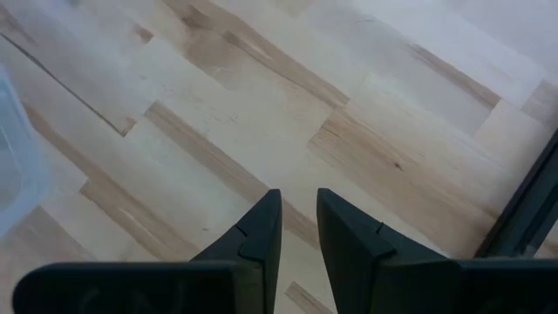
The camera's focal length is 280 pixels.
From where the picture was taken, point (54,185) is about 24.0 cm away.
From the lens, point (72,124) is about 24.9 cm away.
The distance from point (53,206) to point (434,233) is 31.1 cm.
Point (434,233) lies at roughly 21.7 cm from the camera.
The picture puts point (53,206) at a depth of 23.7 cm.
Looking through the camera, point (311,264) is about 21.8 cm away.
